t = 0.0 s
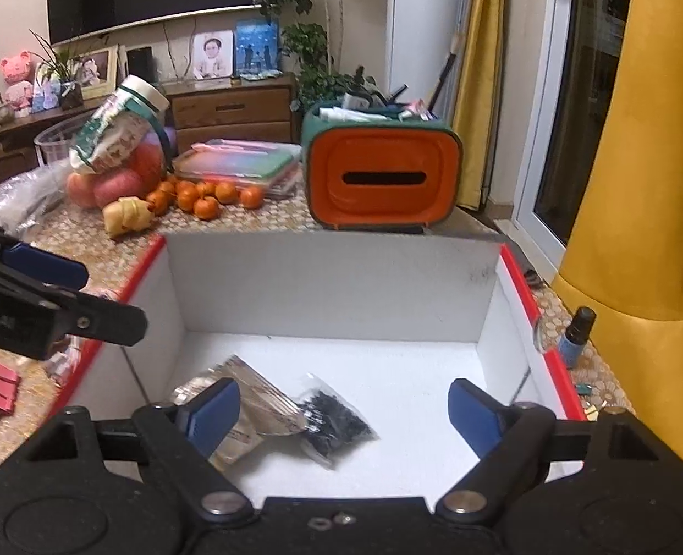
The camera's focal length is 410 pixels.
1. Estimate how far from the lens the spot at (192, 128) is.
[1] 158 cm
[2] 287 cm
1
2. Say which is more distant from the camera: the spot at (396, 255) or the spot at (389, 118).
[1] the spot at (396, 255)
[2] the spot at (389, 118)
2
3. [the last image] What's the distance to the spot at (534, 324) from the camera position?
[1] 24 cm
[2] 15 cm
1
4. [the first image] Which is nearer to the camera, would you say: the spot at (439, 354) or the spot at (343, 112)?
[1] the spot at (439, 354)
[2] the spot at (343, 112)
1
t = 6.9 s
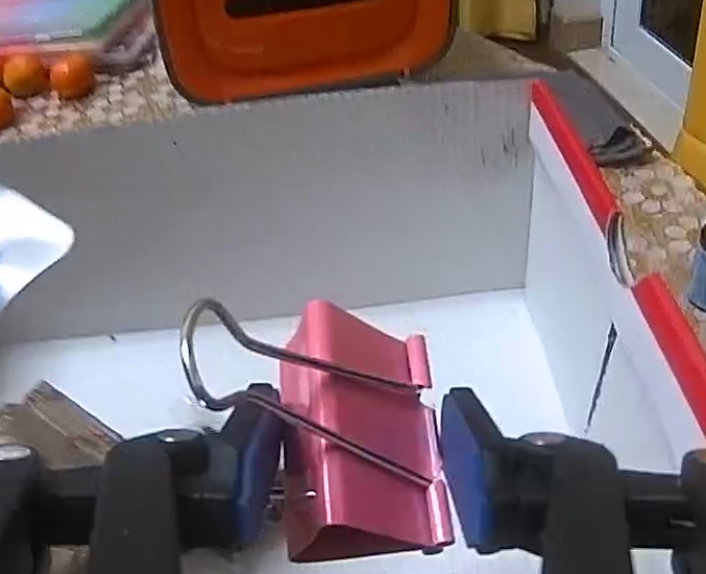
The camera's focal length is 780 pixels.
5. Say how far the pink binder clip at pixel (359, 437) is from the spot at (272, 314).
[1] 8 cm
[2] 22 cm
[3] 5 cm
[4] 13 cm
2
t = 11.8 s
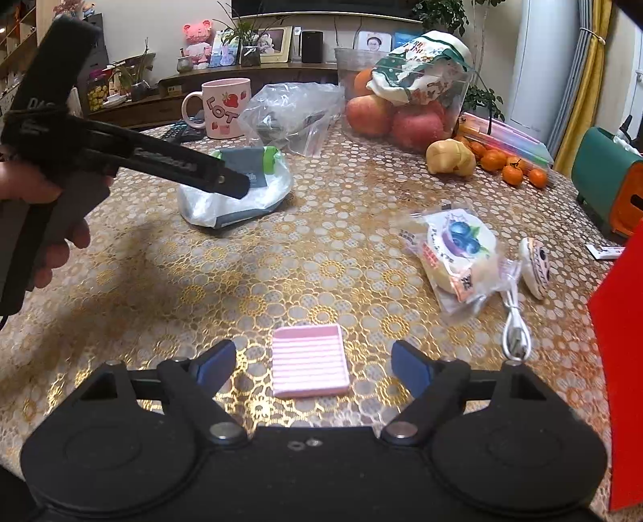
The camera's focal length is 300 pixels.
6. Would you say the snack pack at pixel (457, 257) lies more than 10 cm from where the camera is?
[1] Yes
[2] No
1
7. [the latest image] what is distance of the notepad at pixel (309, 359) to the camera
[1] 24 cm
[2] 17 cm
2
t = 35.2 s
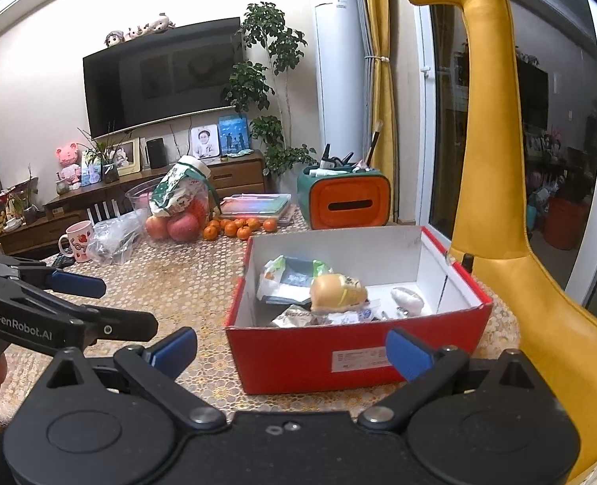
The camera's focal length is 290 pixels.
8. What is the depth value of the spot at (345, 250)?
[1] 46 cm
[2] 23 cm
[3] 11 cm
1
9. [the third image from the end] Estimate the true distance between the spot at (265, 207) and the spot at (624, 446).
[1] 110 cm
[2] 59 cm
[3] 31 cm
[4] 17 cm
4
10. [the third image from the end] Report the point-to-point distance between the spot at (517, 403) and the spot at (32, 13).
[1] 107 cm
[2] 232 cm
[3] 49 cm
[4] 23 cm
3
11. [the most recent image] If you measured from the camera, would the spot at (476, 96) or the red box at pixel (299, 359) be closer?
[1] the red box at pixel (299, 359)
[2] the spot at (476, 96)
1
